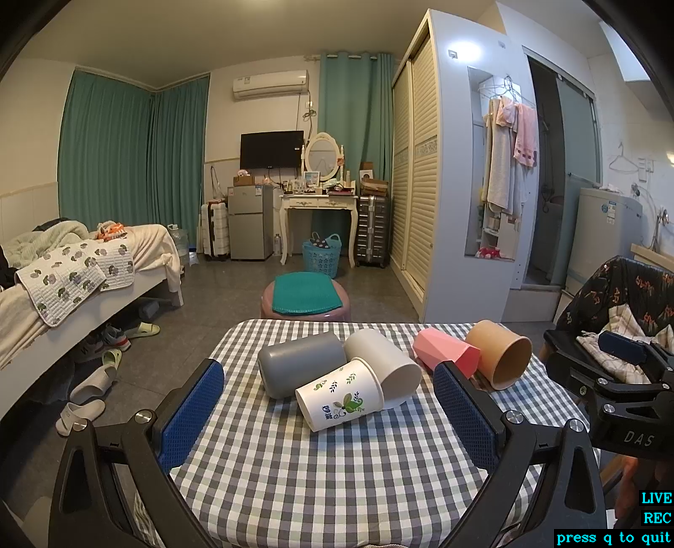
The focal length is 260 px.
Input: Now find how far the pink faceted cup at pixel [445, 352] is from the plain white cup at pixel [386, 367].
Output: 9.8 centimeters
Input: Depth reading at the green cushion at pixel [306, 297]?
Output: 71.1 centimeters
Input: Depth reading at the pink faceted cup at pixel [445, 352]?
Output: 31.3 centimeters
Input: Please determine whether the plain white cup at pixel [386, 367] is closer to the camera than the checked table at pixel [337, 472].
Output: No
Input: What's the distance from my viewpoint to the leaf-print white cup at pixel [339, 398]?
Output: 24.9 centimeters
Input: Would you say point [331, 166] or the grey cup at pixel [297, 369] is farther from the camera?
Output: Point [331, 166]
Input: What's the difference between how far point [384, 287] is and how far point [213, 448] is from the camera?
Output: 185.8 centimeters
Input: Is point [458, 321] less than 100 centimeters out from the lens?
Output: No
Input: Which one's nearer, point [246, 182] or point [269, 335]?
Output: Point [269, 335]
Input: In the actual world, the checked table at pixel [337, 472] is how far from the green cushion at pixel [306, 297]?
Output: 53.1 centimeters
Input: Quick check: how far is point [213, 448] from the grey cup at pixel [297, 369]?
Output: 13.8 centimeters
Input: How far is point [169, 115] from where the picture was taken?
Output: 242.6 centimeters
